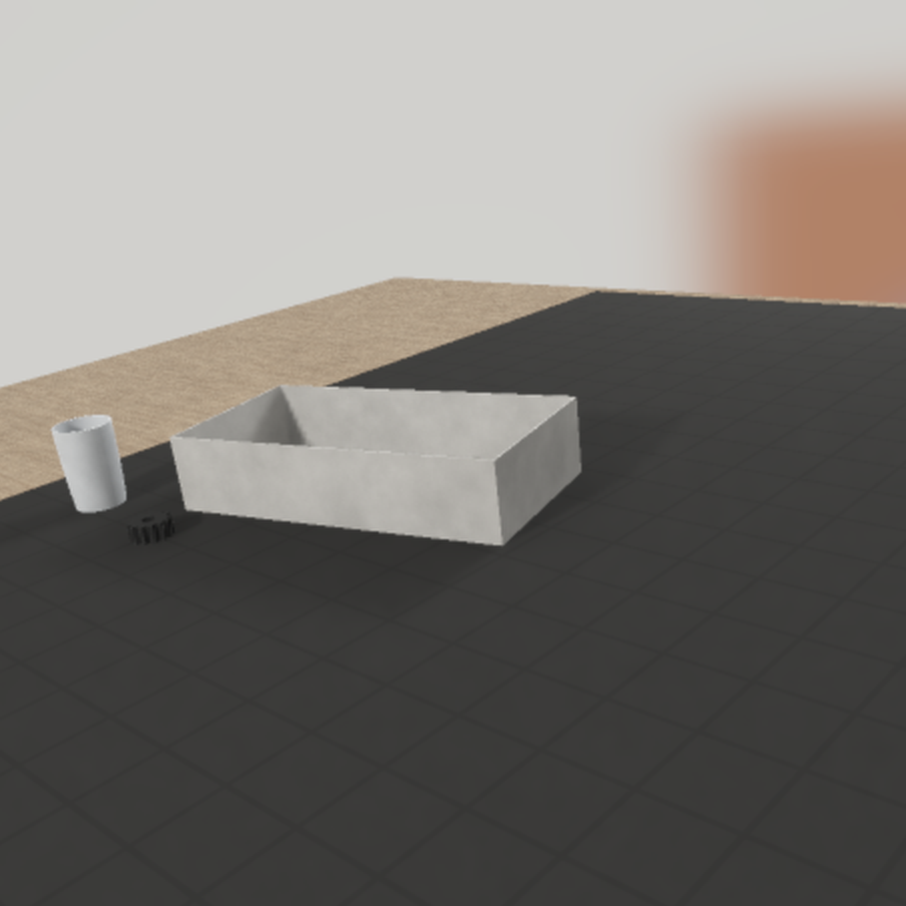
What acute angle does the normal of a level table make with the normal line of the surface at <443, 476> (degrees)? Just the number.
90
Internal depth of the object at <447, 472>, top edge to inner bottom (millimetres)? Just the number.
62
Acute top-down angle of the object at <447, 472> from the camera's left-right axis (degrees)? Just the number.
28
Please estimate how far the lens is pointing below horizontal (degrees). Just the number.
19
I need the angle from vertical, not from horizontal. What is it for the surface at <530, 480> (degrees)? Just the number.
0
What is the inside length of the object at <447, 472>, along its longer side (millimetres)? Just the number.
290
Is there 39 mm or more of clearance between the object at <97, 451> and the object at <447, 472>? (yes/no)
Yes.
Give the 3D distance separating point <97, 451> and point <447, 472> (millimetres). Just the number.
327
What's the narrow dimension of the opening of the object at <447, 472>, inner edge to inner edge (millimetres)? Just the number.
147
